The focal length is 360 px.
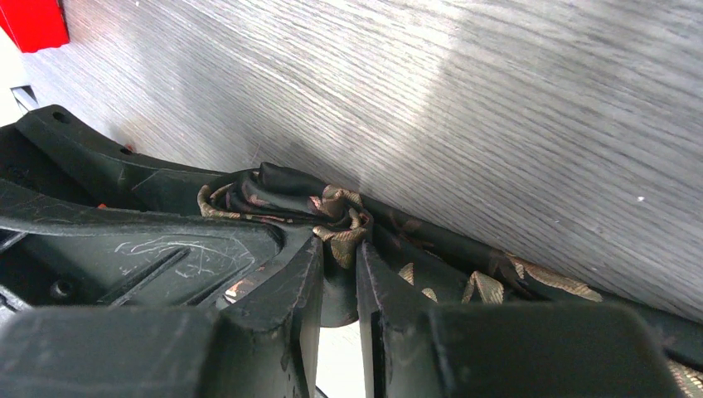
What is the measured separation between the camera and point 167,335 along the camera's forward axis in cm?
3.3

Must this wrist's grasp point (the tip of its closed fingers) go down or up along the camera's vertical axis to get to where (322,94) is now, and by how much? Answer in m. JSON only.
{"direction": "up", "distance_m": 0.061}

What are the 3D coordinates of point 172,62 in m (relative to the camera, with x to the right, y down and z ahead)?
(-0.097, -0.079, 0.199)

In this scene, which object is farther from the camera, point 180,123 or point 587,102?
point 180,123

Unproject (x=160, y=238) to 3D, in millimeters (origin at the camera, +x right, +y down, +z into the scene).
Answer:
(-69, 13, 132)

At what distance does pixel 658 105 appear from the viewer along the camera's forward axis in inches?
3.17

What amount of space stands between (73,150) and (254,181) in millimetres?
86

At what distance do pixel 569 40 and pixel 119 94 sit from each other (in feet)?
0.937

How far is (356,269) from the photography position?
0.454ft

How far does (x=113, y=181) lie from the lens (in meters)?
0.172

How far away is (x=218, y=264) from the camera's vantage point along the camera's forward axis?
0.463 feet

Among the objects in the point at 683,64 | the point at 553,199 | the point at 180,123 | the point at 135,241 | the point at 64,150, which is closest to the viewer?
the point at 683,64

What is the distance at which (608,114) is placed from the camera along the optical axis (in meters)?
0.087

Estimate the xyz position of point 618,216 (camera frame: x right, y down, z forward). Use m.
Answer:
(0.073, 0.004, 0.096)

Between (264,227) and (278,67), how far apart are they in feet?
0.219

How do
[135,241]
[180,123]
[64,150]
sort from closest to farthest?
[135,241], [64,150], [180,123]

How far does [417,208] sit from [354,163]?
32mm

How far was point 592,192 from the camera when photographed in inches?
3.82

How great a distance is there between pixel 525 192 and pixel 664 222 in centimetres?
3.3

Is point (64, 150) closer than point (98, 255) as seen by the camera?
No

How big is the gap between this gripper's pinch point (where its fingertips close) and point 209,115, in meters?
0.111

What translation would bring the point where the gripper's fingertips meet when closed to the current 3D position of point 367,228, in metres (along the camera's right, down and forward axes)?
(0.011, -0.008, -0.010)

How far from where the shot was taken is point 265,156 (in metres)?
0.183

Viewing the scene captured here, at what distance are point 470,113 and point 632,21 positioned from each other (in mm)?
41

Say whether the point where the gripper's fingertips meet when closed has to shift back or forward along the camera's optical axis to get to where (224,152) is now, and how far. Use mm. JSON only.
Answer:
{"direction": "forward", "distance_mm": 57}

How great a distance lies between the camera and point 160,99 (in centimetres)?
22.6

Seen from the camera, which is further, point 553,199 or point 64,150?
point 64,150
